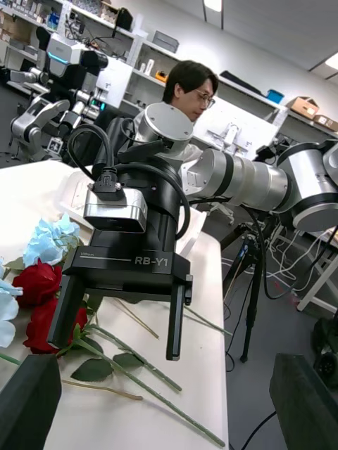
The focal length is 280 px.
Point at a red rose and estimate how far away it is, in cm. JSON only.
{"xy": [40, 283], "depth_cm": 40.1}
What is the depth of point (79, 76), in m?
1.99
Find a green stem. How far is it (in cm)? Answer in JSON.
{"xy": [114, 364], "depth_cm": 40.5}
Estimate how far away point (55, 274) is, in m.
0.44
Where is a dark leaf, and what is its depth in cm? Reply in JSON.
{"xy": [91, 369], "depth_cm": 38.1}
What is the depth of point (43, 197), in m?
0.76
